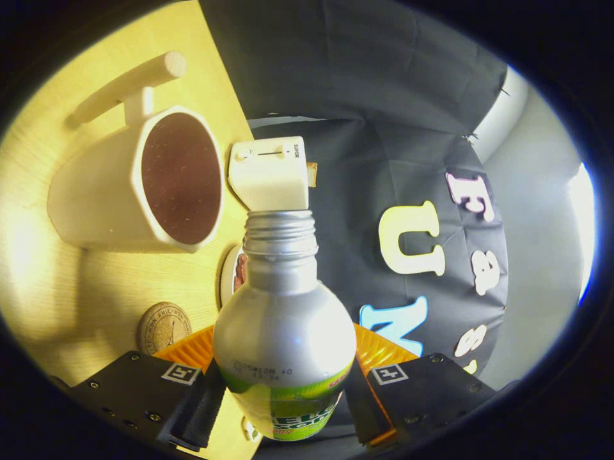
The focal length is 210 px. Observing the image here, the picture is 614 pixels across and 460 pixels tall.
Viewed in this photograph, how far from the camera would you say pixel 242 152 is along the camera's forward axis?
36.9 centimetres

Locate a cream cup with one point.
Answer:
(141, 185)

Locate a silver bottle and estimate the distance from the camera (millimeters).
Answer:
(282, 320), 72 millimeters

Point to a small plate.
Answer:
[232,271]

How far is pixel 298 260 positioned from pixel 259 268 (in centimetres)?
1.6

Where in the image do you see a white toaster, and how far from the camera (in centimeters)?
(270,172), 35.9 centimeters

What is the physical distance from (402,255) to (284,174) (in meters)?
0.564

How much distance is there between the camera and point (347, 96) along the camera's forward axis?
76.6 cm

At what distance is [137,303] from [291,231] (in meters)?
0.179

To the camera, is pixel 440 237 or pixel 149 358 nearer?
pixel 149 358

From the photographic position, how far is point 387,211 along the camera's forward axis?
2.522ft

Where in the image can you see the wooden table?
[52, 274]

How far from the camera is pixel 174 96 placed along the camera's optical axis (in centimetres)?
20.0

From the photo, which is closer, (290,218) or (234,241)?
(290,218)

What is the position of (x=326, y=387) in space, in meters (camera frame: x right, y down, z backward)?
(0.011, 0.080, -0.067)

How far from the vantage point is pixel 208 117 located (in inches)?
12.93

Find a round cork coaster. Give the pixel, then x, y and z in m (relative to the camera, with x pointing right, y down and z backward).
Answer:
[164, 327], at (-0.143, 0.113, -0.154)

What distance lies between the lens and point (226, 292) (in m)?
0.301

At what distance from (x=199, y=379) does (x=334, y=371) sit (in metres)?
0.058

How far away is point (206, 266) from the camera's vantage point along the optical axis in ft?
0.953

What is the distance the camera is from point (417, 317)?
2.100ft

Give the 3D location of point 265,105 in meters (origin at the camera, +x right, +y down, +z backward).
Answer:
(-0.172, -0.651, -0.779)

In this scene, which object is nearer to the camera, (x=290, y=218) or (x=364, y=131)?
(x=290, y=218)
